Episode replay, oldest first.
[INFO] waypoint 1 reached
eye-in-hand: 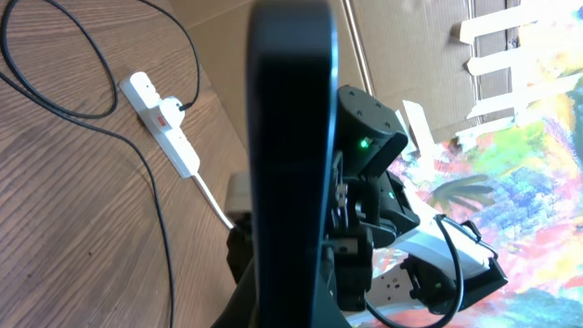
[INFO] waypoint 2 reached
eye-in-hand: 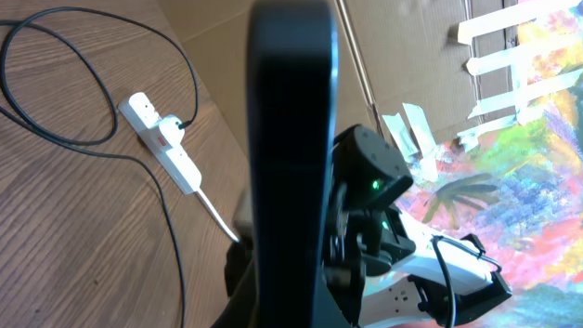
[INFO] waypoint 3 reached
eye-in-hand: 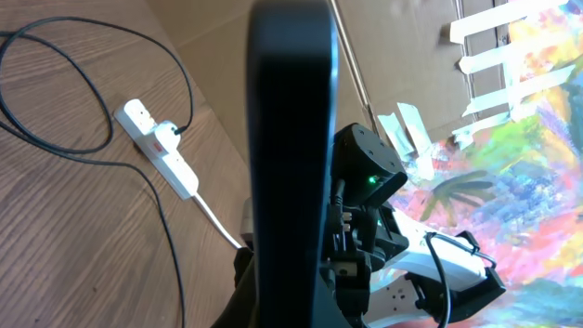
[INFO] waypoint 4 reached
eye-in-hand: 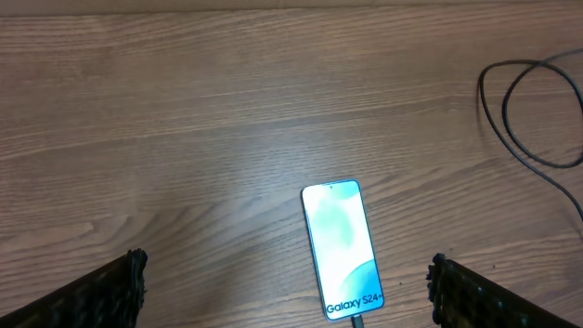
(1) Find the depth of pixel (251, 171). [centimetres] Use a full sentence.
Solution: Pixel (251, 171) has a depth from the camera of 36.9cm.
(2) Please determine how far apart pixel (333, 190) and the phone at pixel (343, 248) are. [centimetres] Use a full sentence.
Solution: The direct distance between pixel (333, 190) and the phone at pixel (343, 248) works out to 7.1cm.
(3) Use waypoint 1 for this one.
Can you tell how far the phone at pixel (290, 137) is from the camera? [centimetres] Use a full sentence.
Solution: As far as I can tell, the phone at pixel (290, 137) is 4.7cm from the camera.
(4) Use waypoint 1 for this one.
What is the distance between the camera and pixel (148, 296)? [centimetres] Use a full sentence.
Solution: The depth of pixel (148, 296) is 41.1cm.
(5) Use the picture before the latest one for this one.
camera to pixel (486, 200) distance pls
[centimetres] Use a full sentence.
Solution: The z-distance from the camera to pixel (486, 200) is 115.3cm.
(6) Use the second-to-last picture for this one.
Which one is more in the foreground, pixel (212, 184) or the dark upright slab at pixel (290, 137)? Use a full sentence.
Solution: Weighing pixel (212, 184) against the dark upright slab at pixel (290, 137) for camera distance, the nearer is the dark upright slab at pixel (290, 137).
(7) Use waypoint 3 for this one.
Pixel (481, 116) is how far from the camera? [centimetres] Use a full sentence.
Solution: Pixel (481, 116) has a depth from the camera of 97.2cm.
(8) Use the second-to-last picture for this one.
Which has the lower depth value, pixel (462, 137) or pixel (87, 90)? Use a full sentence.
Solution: Between pixel (462, 137) and pixel (87, 90), the one that comes first in depth is pixel (87, 90).
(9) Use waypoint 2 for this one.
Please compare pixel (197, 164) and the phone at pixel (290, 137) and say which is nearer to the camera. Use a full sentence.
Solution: Of pixel (197, 164) and the phone at pixel (290, 137), the one in front from the camera's view is the phone at pixel (290, 137).
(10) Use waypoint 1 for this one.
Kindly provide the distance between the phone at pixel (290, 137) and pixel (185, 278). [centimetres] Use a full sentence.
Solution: A straight line from the phone at pixel (290, 137) to pixel (185, 278) would be 52.2cm long.
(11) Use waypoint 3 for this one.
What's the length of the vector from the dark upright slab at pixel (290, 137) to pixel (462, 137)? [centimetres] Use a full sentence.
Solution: Taking depth into account, the dark upright slab at pixel (290, 137) and pixel (462, 137) are 112.2cm apart.
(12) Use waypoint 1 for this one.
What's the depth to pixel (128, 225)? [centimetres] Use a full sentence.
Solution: From the lens, pixel (128, 225) is about 41.9cm away.
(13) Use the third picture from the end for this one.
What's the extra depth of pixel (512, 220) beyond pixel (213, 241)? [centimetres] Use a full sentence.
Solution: The range offset of pixel (512, 220) beyond pixel (213, 241) is 55.6cm.
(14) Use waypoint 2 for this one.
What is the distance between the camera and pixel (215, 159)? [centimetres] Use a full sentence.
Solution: The distance from the camera to pixel (215, 159) comes out to 77.6cm.
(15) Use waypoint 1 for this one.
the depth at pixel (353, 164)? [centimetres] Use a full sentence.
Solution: The picture puts pixel (353, 164) at a depth of 24.6cm.
